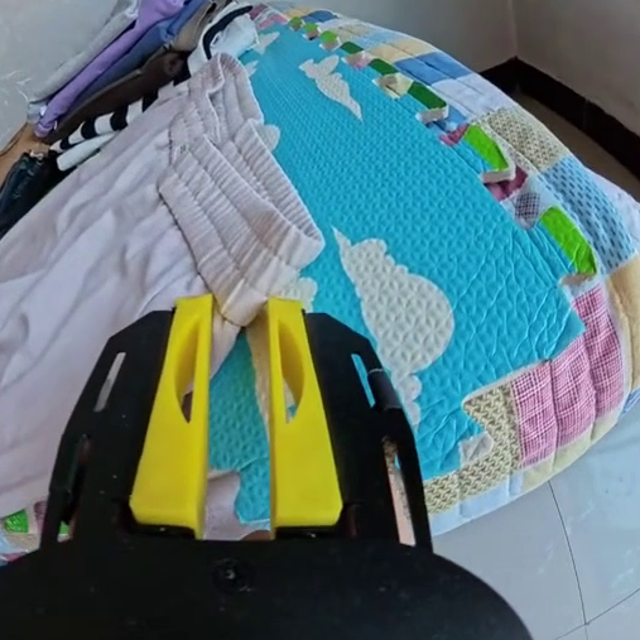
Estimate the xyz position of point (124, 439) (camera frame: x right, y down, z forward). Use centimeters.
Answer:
(-4.0, 2.6, 6.5)

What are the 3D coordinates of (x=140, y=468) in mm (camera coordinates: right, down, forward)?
(-34, 31, 61)

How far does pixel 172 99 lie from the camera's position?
0.356m

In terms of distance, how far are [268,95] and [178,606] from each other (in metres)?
0.375

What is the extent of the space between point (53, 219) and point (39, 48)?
0.554 metres

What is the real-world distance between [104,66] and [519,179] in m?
0.529

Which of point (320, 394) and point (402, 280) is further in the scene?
point (402, 280)

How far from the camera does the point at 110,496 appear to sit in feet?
0.179

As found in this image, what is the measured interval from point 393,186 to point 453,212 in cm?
3.9

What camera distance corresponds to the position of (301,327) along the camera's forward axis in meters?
0.104

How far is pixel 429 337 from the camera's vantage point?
15.3 centimetres

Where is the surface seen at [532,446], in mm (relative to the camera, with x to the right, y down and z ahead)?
(106, 60, 155)

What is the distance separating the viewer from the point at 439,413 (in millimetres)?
140

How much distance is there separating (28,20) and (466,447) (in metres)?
1.002

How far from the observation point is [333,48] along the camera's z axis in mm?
308

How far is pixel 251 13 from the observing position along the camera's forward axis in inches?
21.22

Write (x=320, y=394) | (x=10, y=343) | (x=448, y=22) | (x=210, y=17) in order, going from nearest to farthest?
1. (x=320, y=394)
2. (x=10, y=343)
3. (x=210, y=17)
4. (x=448, y=22)

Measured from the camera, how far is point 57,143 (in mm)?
433

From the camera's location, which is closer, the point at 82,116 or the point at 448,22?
the point at 82,116

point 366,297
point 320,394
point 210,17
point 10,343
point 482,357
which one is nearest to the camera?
point 320,394

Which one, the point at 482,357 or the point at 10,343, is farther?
the point at 10,343

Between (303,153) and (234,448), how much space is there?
0.651 feet

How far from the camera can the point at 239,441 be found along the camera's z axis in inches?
6.24
